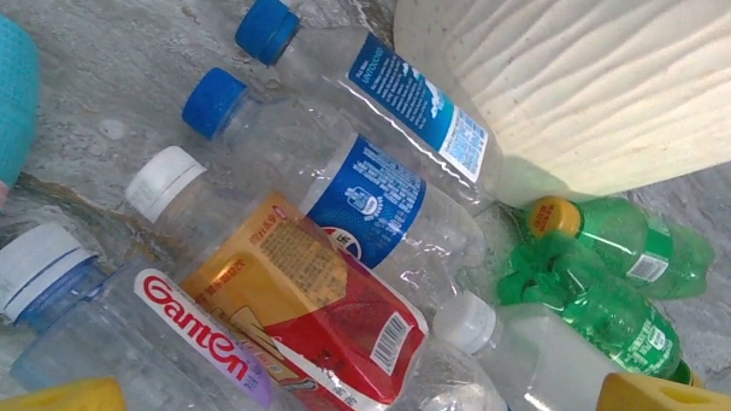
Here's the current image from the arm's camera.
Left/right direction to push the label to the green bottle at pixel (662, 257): right.
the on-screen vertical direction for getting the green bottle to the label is up
